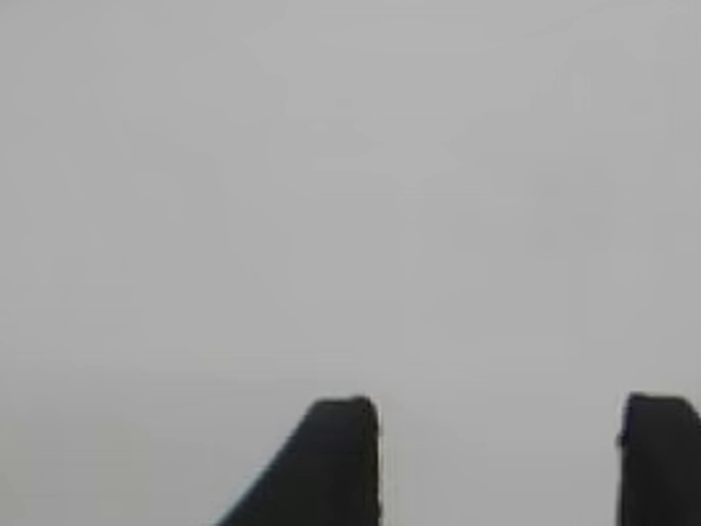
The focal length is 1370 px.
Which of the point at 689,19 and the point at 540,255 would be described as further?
the point at 689,19

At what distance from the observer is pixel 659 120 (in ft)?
1.197

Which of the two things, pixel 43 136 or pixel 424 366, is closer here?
pixel 424 366

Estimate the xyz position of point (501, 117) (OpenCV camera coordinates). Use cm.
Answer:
(4.1, -3.9, 36.7)

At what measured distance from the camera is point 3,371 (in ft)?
1.029

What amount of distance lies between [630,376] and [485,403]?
3.4 centimetres

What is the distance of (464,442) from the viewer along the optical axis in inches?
11.63

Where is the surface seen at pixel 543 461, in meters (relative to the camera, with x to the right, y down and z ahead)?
(0.041, 0.042, 0.291)

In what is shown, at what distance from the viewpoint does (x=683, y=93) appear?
37.2 centimetres

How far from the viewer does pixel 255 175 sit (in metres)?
0.354

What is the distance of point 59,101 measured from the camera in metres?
0.377

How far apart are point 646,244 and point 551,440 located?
0.065 m

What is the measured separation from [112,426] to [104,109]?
0.348ft

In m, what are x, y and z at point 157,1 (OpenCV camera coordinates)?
(-0.056, -0.077, 0.407)

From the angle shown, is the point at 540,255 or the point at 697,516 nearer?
the point at 697,516

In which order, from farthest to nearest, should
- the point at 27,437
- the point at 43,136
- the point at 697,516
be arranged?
1. the point at 43,136
2. the point at 27,437
3. the point at 697,516

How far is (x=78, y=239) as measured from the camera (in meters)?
0.341

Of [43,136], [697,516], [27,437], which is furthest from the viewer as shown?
[43,136]

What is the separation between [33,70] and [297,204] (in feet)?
0.303

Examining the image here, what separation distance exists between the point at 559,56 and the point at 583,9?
0.025m

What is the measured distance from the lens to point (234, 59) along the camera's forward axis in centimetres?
38.7

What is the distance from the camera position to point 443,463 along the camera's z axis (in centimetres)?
29.2
